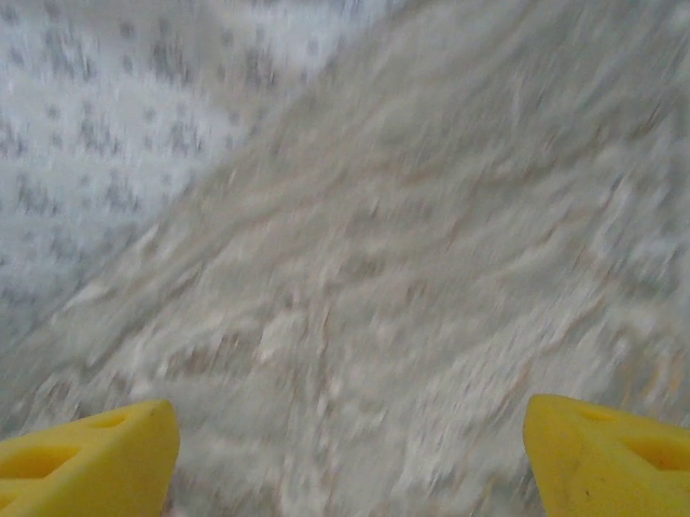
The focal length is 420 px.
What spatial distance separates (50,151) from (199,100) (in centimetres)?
16.5

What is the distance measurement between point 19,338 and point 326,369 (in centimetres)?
56.2

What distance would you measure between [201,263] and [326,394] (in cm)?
21.3

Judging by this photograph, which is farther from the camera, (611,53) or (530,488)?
(611,53)

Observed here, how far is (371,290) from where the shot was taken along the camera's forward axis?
305 mm

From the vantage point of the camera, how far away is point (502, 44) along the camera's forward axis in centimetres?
32.2

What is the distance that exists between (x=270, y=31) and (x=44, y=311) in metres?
0.505

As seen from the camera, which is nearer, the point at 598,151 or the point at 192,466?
the point at 598,151

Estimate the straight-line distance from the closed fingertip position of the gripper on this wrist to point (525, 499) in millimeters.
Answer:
168

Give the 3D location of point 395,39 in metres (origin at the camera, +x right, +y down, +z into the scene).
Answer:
(0.046, -0.207, 0.394)

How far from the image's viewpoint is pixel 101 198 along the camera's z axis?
1.637 feet

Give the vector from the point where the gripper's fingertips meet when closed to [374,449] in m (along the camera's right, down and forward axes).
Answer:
(0.016, 0.083, 0.167)

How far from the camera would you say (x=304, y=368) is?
0.311m

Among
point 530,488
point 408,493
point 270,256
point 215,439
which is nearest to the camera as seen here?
point 530,488

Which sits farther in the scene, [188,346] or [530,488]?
[188,346]

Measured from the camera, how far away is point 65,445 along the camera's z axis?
0.072 meters

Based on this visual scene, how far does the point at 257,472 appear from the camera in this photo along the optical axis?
0.300 metres

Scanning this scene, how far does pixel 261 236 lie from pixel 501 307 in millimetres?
230

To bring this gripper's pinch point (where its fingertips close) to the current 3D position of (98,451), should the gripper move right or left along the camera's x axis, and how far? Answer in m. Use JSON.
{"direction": "left", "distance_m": 0.042}

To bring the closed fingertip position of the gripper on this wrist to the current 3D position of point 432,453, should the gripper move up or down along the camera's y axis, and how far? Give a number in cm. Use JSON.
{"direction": "down", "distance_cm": 7.7}

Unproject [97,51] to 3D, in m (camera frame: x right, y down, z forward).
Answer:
(-0.226, -0.189, 0.379)

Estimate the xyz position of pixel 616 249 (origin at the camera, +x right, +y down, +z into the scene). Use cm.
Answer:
(14.7, -0.5, 22.7)

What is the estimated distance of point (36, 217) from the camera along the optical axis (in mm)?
491

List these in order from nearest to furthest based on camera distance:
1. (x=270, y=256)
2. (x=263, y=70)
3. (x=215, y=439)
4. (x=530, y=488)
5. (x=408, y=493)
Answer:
(x=530, y=488) < (x=408, y=493) < (x=215, y=439) < (x=270, y=256) < (x=263, y=70)

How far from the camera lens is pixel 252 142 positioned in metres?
0.462

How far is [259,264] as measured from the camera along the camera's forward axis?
1.251 feet

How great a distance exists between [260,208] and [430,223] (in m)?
0.184
